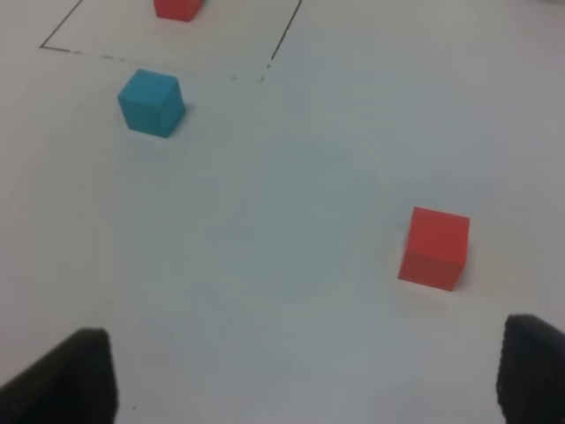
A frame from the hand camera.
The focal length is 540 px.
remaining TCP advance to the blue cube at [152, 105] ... 37 cm
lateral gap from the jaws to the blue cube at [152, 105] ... 11 cm left
